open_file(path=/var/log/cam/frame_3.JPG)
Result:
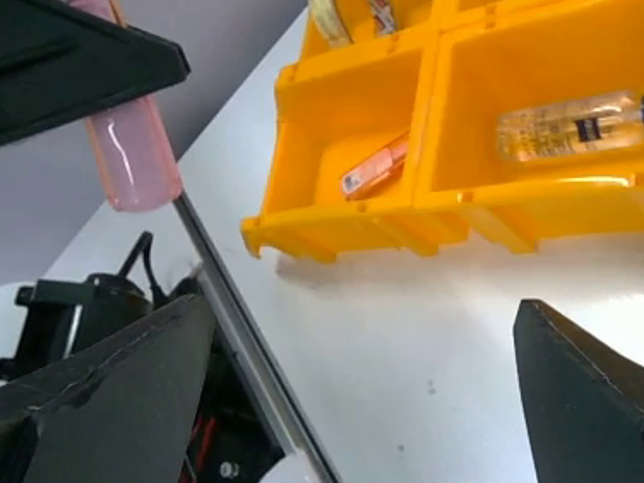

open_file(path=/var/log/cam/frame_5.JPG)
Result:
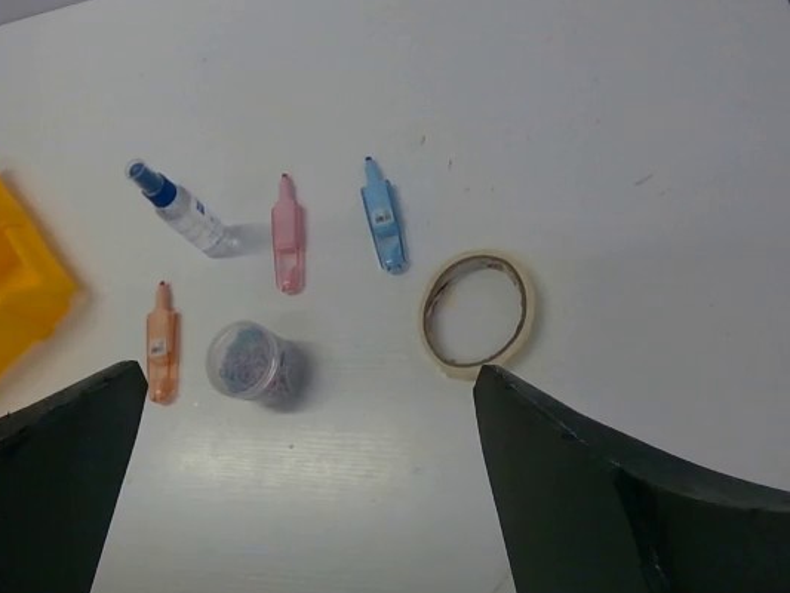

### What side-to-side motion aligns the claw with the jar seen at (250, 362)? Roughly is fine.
5 cm left

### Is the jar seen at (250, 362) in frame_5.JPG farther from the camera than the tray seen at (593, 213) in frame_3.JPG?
yep

